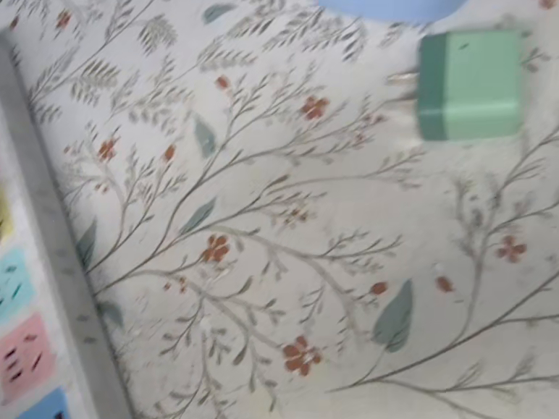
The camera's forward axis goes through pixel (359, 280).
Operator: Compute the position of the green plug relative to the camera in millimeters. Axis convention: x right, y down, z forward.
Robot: (58, -80, 214)
